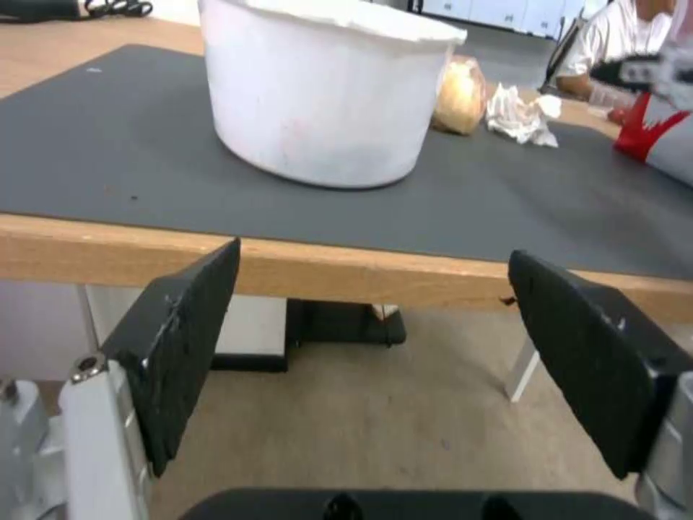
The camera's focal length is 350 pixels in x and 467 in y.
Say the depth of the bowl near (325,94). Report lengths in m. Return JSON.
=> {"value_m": 0.221}
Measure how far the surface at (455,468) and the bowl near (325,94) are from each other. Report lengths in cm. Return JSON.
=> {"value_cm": 100.3}
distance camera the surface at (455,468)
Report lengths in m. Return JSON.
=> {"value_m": 1.007}
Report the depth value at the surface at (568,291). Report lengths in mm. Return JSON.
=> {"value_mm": 93}
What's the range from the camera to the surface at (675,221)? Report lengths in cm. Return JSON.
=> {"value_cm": 34.6}
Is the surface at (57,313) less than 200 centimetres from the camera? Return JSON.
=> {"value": true}
